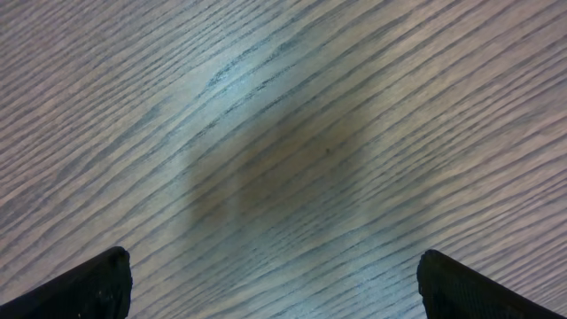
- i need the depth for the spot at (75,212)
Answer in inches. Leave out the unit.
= 6.8
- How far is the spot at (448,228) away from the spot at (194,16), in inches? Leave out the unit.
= 7.8
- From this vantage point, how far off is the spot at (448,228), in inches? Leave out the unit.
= 7.1
